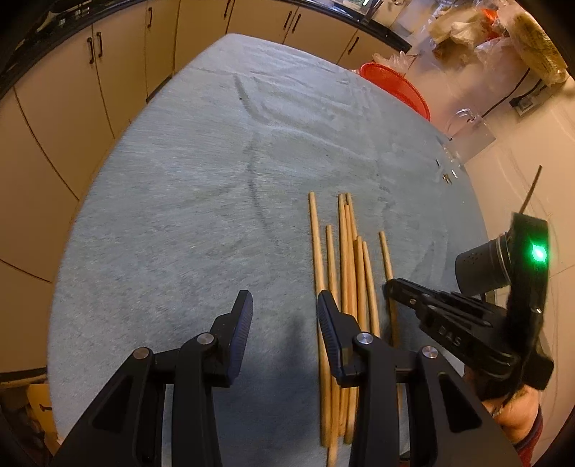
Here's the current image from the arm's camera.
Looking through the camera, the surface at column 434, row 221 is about twenty-eight centimetres away.
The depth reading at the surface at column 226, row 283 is sixteen centimetres.
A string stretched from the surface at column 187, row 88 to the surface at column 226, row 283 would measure twenty-five centimetres.
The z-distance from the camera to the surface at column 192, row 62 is twenty-four centimetres.
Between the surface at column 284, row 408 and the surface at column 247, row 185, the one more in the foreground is the surface at column 284, row 408.
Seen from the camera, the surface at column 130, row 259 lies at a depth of fourteen centimetres.
